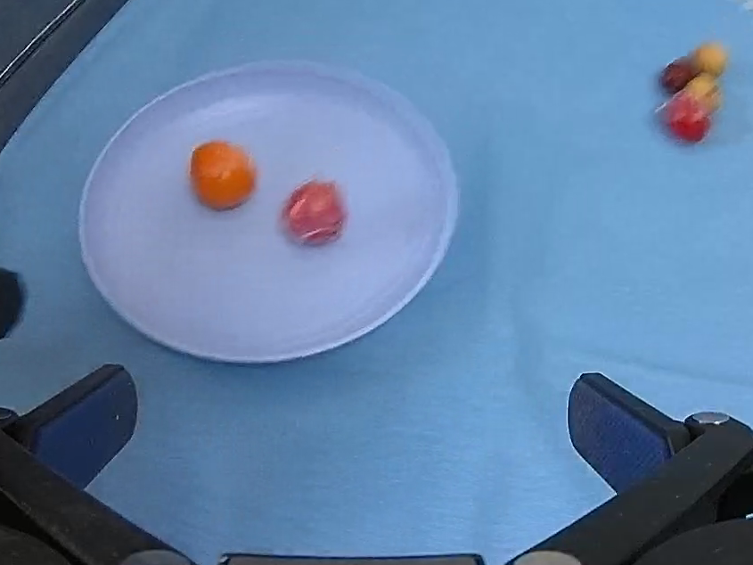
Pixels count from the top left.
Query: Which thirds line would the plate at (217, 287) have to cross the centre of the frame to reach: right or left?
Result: right
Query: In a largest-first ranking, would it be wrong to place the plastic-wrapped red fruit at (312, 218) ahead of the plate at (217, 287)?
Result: yes
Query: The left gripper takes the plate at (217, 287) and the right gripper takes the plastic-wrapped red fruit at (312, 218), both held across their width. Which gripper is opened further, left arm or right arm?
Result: left arm
